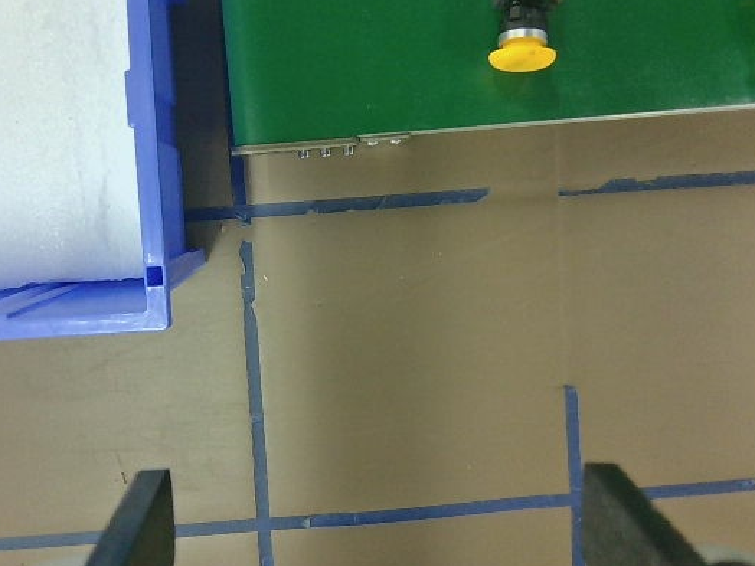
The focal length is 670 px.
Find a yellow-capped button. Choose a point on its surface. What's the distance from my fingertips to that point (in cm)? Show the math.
Where the fingertips would meet: pixel (371, 482), depth ≈ 16.0 cm
Yellow-capped button: pixel (525, 54), depth ≈ 40.4 cm
Forward = object depth − fingertip depth = 40.4 − 16.0 = 24.4 cm
Right of the fingertips ≈ 11.1 cm
Down from the fingertips ≈ -17.1 cm
Straight-line distance = √(forward² + right² + down²) = √(24.4² + 11.1² + (-17.1)²) = 31.8 cm
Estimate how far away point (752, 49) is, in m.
0.430
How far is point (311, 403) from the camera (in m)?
0.502
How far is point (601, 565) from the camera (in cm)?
13.5
